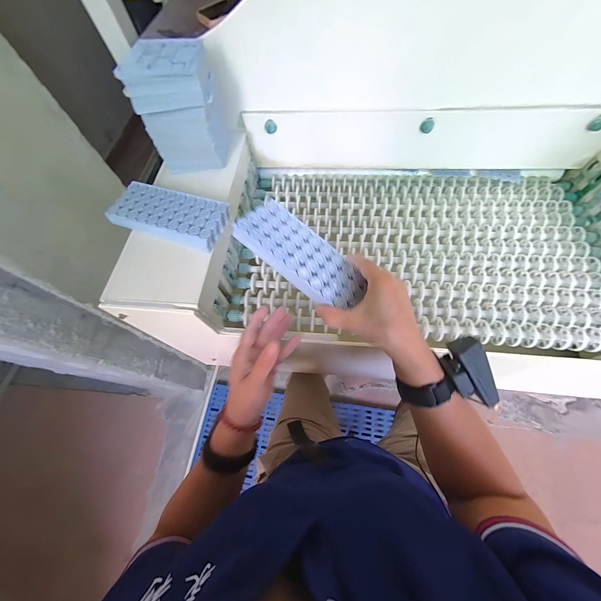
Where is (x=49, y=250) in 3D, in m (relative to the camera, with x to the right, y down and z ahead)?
(-0.529, -0.106, 0.541)

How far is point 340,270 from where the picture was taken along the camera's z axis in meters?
0.339

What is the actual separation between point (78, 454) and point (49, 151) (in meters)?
1.466

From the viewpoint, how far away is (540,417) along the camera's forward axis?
1.192m

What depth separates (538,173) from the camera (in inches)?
22.40

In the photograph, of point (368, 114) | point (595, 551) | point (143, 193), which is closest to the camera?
point (143, 193)

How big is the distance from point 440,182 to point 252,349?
0.559m

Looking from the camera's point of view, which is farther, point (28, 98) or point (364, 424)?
point (364, 424)

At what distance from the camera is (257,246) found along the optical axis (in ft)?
1.014

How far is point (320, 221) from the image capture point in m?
0.556

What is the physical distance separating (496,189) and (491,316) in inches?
12.28

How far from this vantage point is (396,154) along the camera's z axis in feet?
1.895

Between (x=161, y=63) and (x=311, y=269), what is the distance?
1.160 ft

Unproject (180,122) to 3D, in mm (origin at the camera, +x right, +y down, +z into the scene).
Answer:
(-187, -277, 399)

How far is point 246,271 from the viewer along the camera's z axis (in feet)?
1.709

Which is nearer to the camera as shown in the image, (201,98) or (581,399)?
(201,98)

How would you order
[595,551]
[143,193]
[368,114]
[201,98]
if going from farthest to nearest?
[595,551] → [368,114] → [143,193] → [201,98]

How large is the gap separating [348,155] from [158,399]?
1508 millimetres

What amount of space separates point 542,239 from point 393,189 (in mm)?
303

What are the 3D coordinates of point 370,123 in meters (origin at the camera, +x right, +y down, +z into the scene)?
(0.146, -0.371, 0.538)

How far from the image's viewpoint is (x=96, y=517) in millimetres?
1337

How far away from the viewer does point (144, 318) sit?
0.424 meters
